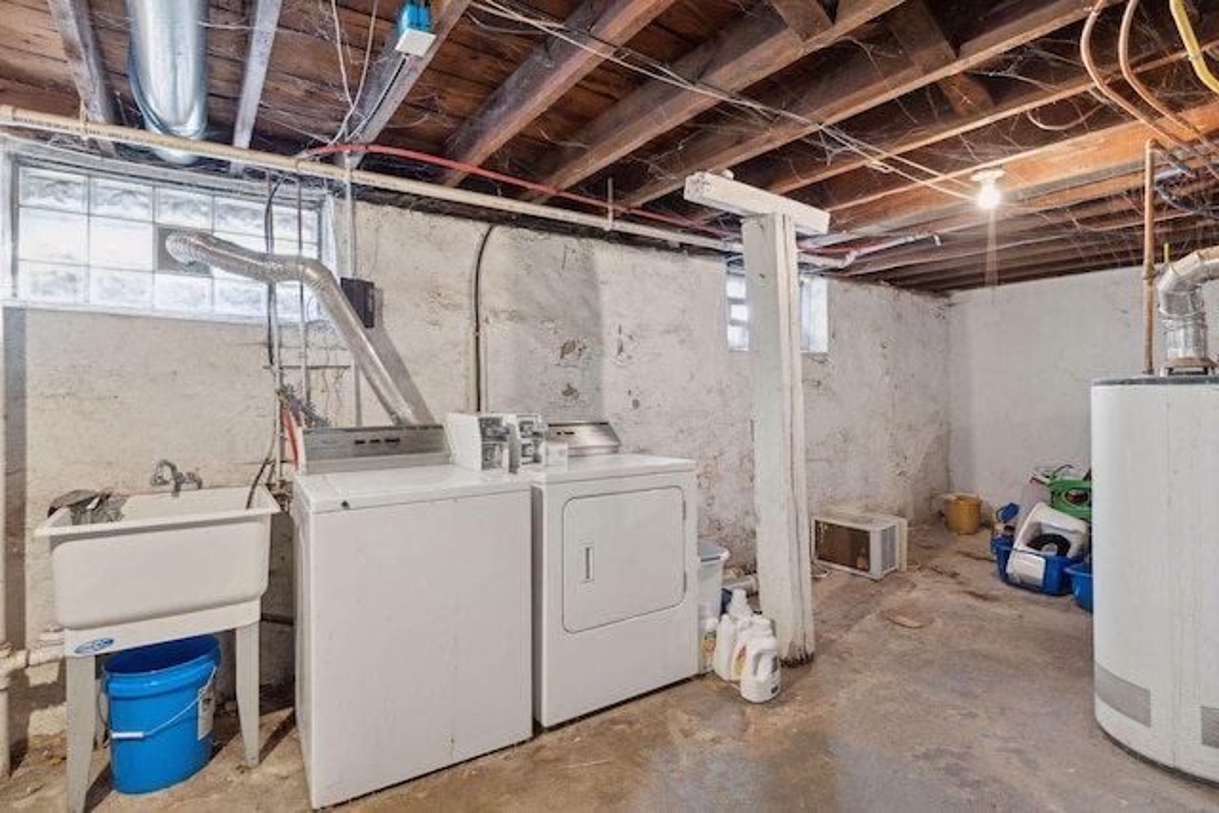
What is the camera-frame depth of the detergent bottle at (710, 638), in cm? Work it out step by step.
Edges: (708, 611), (700, 672)
True span across the view: about 27.0 cm
Apparent span = sqrt((708 - 700)^2 + (672 - 611)^2) = 62 px
Focal length: about 570 px
Distance from the camera = focal length * true span / apparent span = 570 * 27.0 / 62 = 248.2 cm
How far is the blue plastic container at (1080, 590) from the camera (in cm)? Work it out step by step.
Edges: (1083, 561), (1088, 612)
True span across the view: about 28.8 cm
Apparent span = sqrt((1088 - 1083)^2 + (612 - 561)^2) = 51 px
Distance from the camera = focal length * true span / apparent span = 570 * 28.8 / 51 = 321.9 cm
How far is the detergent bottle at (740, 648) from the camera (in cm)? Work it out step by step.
Edges: (771, 621), (729, 678)
True span across the view: about 29.4 cm
Apparent span = sqrt((771 - 729)^2 + (678 - 621)^2) = 71 px
Distance from the camera = focal length * true span / apparent span = 570 * 29.4 / 71 = 236.0 cm
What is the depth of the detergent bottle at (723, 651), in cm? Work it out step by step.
Edges: (728, 614), (720, 678)
True span across the view: about 27.7 cm
Apparent span = sqrt((728 - 720)^2 + (678 - 614)^2) = 64 px
Distance from the camera = focal length * true span / apparent span = 570 * 27.7 / 64 = 246.7 cm
